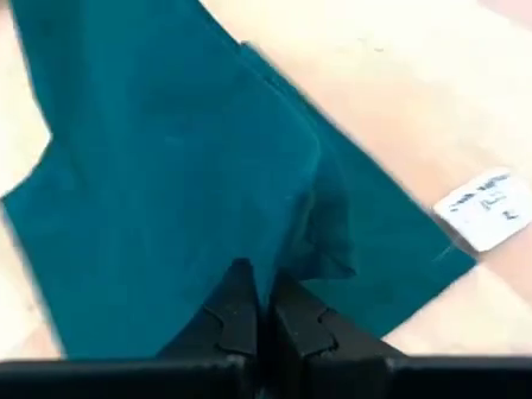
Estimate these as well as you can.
* **the small white tag @ (492, 207) measured width:** 4.8 cm.
* **the cloth @ (131, 245) vs the small white tag @ (492, 207) nearer:** The small white tag.
* **direct distance the small white tag @ (492, 207)–the cloth @ (131, 245):** 22.6 cm.
